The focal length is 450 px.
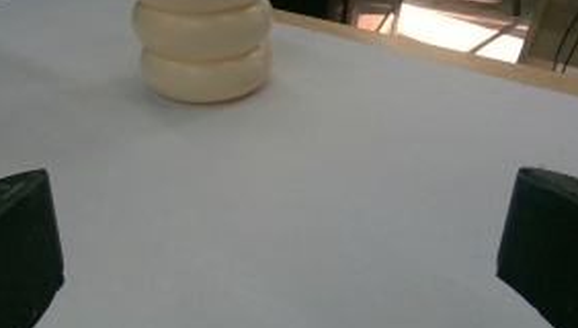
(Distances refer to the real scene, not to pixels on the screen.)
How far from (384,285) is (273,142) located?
0.414 feet

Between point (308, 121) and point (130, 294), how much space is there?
0.17 metres

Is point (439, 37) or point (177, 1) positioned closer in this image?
point (177, 1)

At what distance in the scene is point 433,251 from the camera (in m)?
0.21

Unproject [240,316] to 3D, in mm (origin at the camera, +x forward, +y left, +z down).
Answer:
(172, 19, 61)

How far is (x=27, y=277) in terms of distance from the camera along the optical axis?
7.4 cm

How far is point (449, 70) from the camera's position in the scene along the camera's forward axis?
39.5cm

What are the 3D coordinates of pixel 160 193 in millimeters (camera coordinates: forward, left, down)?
(237, 70, 16)

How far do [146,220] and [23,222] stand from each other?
148 mm

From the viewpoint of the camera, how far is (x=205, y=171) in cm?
25.6

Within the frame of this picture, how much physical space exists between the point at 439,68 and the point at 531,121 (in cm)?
10.1

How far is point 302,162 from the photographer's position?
0.874 feet

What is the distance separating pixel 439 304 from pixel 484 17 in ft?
10.57

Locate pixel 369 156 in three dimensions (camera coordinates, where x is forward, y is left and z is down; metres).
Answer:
(0.274, -0.048, -0.004)

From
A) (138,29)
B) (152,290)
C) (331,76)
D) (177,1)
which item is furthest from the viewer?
(331,76)

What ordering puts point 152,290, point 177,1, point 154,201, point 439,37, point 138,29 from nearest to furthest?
point 152,290
point 154,201
point 177,1
point 138,29
point 439,37

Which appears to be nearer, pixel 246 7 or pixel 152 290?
pixel 152 290

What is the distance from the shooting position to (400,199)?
0.788 ft

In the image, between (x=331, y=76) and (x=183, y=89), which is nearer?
(x=183, y=89)

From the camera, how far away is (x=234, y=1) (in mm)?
291

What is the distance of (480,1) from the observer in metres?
3.37

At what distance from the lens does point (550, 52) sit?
139.3 centimetres

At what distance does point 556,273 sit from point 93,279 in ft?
0.56
